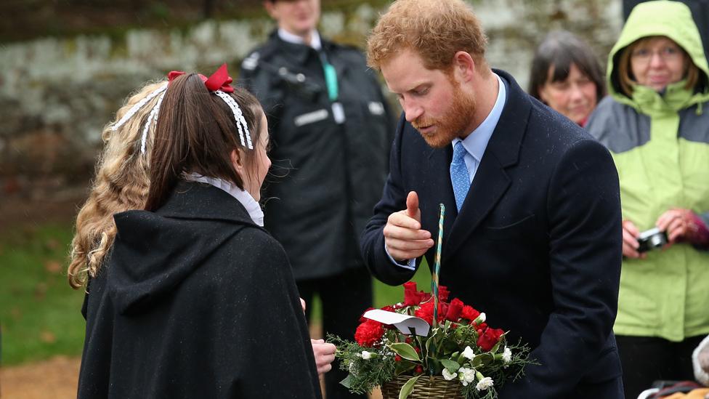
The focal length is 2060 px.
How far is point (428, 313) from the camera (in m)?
6.527
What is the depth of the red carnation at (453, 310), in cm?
649.6
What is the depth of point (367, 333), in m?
6.566
